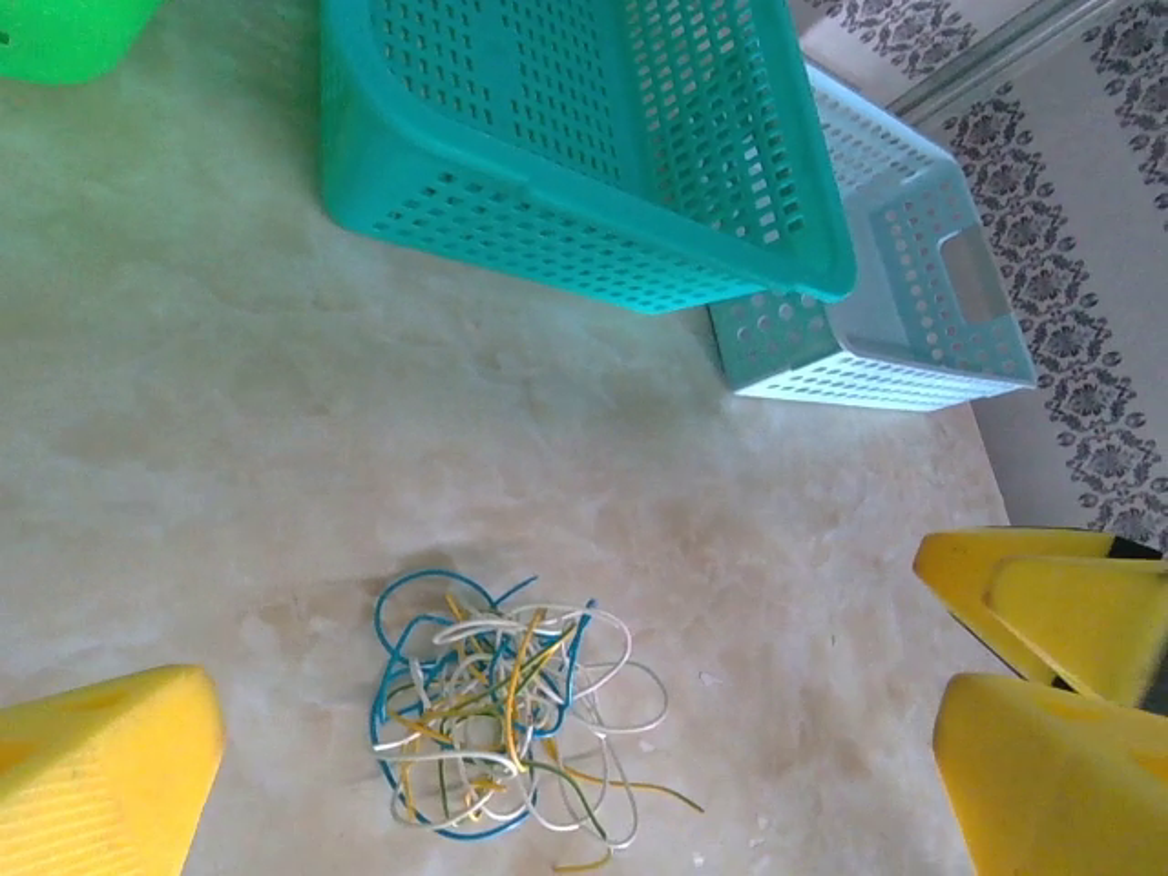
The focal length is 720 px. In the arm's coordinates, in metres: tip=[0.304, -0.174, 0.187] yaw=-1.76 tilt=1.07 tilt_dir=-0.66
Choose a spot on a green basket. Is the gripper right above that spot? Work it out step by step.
Green basket: pixel (55, 41)
Going straight down, the gripper lands at: (211, 742)
Offset right in the image ≈ -0.095 m
Offset up in the image ≈ 0.189 m
Image right, in the arm's axes = (cos(yaw), sin(yaw)) = (cos(-1.76), sin(-1.76)) = (-0.188, -0.982)
Image up, in the arm's axes = (-sin(yaw), cos(yaw)) = (0.982, -0.188)
Move = offset right · image right + offset up · image up = -0.095 · (-0.188, -0.982) + 0.189 · (0.982, -0.188) = (0.203, 0.058) m
Goal = tip + move = (0.304, -0.174) + (0.203, 0.058) = (0.507, -0.116) m
Length of the move = √(0.203² + 0.058²) = 0.211 m
Lined up (within 0.02 m)? 0.211 ≥ 0.02, so no
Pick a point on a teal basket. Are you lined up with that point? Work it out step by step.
Teal basket: pixel (623, 154)
Going straight down, the gripper lands at: (211, 742)
Offset right in the image ≈ 0.157 m
Offset up in the image ≈ 0.333 m
Image right, in the arm's axes = (cos(yaw), sin(yaw)) = (cos(-1.76), sin(-1.76)) = (-0.188, -0.982)
Image up, in the arm's axes = (-sin(yaw), cos(yaw)) = (0.982, -0.188)
Move = offset right · image right + offset up · image up = 0.157 · (-0.188, -0.982) + 0.333 · (0.982, -0.188) = (0.297, -0.217) m
Goal = tip + move = (0.304, -0.174) + (0.297, -0.217) = (0.601, -0.391) m
Length of the move = √(0.297² + (-0.217)²) = 0.368 m
Lined up (within 0.02 m)? 0.368 ≥ 0.02, so no
